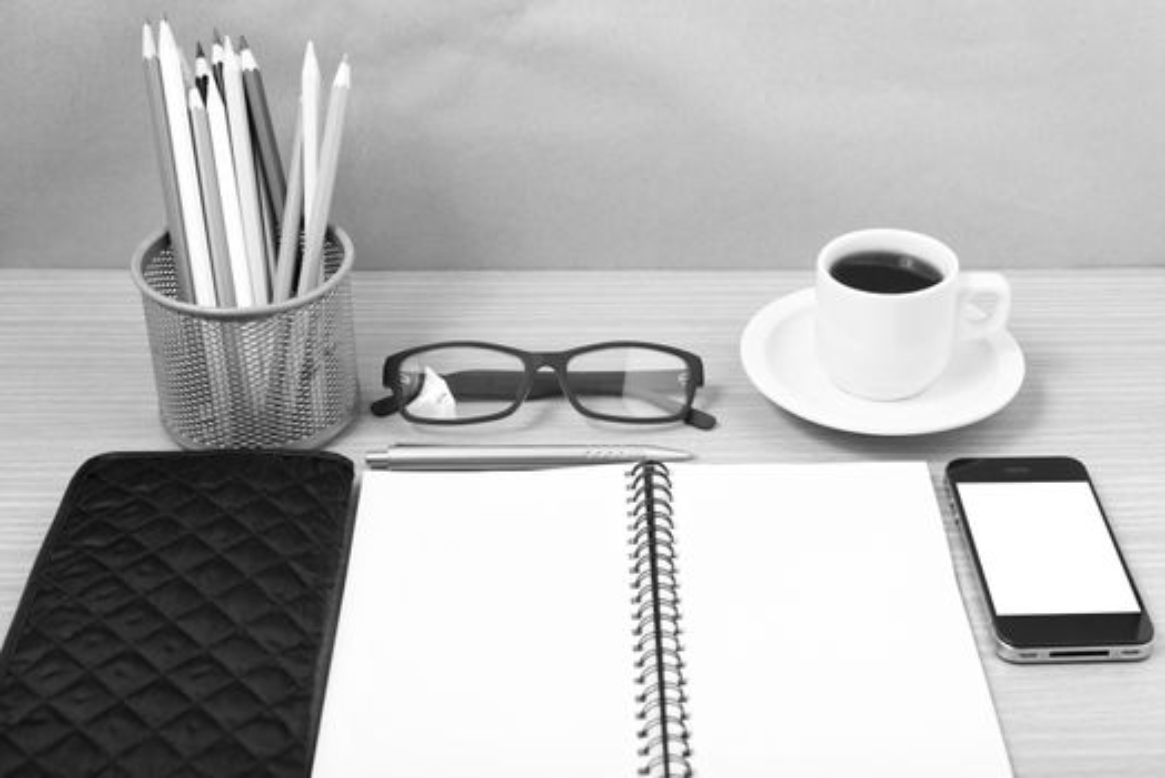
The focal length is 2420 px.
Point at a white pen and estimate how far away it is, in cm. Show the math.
Position in the image: (514, 456)
Edge pixels: (365, 459), (690, 454)
Size in the image = √((690 − 365)² + (459 − 454)²) = 325 px
True size ≈ 13.3 cm
Depth = focal length × true size / size in the image = 2420 × 13.3 / 325 = 99.0 cm
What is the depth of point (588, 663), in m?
0.896
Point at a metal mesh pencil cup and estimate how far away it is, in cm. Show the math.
Position in the image: (252, 358)
Edge pixels: (150, 338), (354, 378)
Size in the image = √((354 − 150)² + (378 − 338)²) = 208 px
True size ≈ 8.5 cm
Depth = focal length × true size / size in the image = 2420 × 8.5 / 208 = 98.9 cm
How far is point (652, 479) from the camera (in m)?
0.971
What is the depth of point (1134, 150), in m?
1.093
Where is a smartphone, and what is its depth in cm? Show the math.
Position in the image: (1048, 561)
Edge pixels: (983, 459), (1110, 661)
Size in the image = √((1110 − 983)² + (661 − 459)²) = 239 px
True size ≈ 9.3 cm
Depth = focal length × true size / size in the image = 2420 × 9.3 / 239 = 94.2 cm
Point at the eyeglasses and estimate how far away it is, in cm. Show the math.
Position in the image: (523, 376)
Edge pixels: (385, 381), (701, 385)
Size in the image = √((701 − 385)² + (385 − 381)²) = 316 px
True size ≈ 13.6 cm
Depth = focal length × true size / size in the image = 2420 × 13.6 / 316 = 104.2 cm
